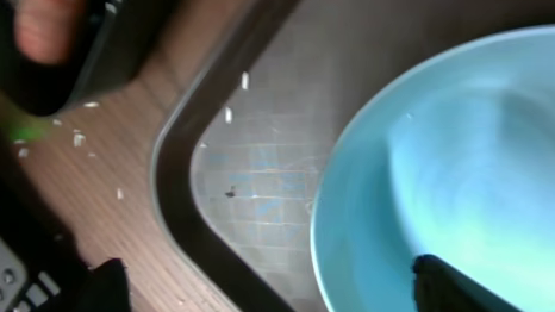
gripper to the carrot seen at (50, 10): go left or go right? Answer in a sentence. With respect to the fingers, the carrot seen at (50, 10) is located on the left.
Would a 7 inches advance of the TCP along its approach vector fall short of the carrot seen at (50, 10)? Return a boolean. False
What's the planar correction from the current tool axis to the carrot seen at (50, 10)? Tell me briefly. Go 3.8 inches to the left and 2.2 inches up.
